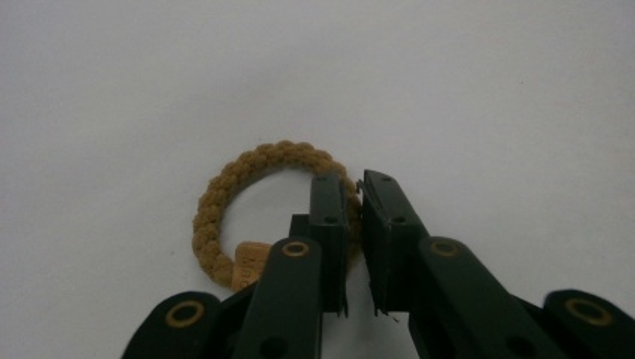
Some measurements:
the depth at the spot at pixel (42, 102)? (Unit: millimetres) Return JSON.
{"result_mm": 138}

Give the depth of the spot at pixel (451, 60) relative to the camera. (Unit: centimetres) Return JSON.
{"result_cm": 14.6}

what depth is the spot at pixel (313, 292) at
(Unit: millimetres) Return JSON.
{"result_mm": 58}

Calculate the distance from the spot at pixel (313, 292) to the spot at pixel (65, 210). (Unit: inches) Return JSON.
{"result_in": 4.3}

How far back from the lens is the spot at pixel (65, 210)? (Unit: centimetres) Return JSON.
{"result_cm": 11.8}

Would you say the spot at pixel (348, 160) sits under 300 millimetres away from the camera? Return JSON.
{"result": true}

